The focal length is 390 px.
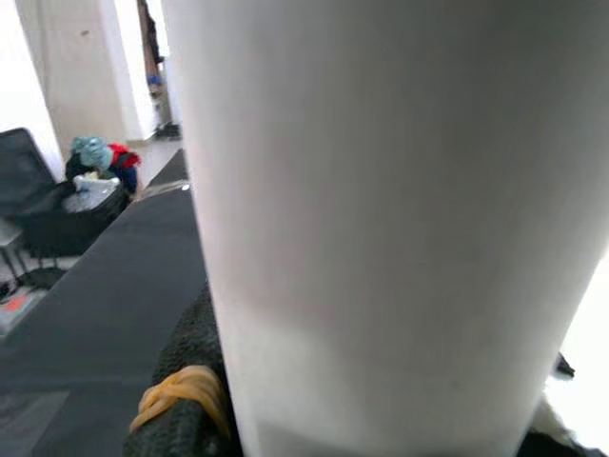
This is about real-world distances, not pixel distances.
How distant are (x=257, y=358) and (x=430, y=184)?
1.48 inches

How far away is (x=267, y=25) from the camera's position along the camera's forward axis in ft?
0.14

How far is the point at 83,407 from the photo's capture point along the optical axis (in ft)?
0.75

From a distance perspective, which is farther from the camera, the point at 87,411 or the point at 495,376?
the point at 87,411

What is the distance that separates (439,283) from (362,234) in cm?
1.2

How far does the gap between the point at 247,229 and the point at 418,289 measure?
2.4cm

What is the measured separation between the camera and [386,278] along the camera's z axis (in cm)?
4.9

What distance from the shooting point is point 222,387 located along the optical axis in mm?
70

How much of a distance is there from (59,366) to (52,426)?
0.156 ft

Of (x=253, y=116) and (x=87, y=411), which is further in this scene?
(x=87, y=411)

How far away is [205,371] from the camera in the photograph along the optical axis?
0.07 metres

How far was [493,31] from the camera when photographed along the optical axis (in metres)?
0.04

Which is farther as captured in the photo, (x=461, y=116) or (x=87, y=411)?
(x=87, y=411)

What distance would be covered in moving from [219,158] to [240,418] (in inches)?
1.86

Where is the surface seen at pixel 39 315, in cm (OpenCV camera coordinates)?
(-21.0, 7.4, 30.4)

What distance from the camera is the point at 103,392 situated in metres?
0.24

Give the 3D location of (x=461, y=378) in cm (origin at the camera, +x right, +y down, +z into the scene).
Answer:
(2.2, 2.2, 5.4)

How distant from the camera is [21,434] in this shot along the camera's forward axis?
8.45 inches

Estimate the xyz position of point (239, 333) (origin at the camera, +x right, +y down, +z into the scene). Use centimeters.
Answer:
(-1.0, 1.8, 6.1)

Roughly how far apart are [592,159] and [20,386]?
12.28 inches

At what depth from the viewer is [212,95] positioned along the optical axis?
0.159 ft
